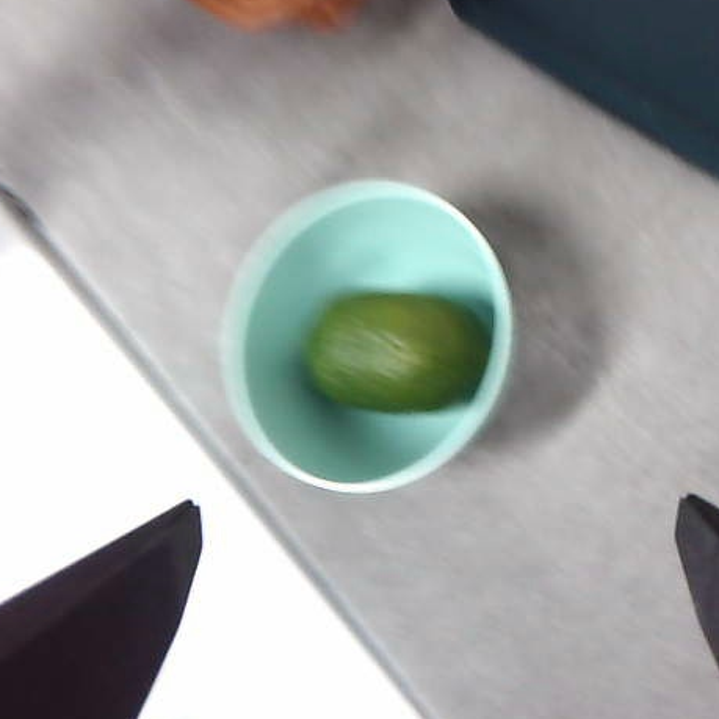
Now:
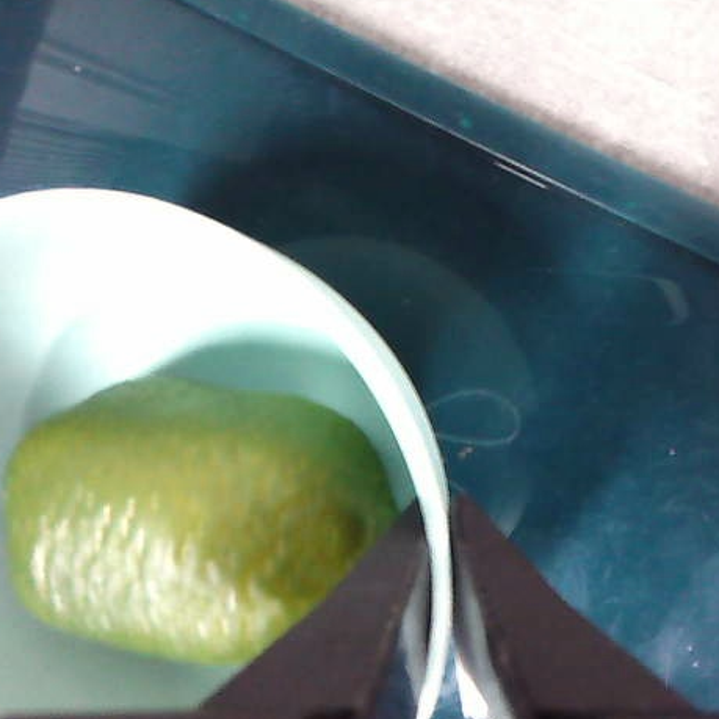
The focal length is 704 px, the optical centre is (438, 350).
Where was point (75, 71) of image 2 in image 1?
out of view
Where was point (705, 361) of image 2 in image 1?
out of view
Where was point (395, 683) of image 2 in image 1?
on the gripper
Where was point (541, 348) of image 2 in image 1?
out of view
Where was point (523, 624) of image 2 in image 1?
on the gripper
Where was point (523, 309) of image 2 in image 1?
out of view
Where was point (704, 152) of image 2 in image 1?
out of view
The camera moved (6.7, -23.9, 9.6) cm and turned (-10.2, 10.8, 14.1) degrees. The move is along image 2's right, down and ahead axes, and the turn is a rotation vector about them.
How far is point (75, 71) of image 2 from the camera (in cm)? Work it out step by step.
Same point in image 1: out of view, so can't triangulate
Estimated depth ≈ 17.1 cm
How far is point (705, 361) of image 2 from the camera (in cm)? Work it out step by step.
Same point in image 1: out of view, so can't triangulate
Estimated depth ≈ 14.5 cm
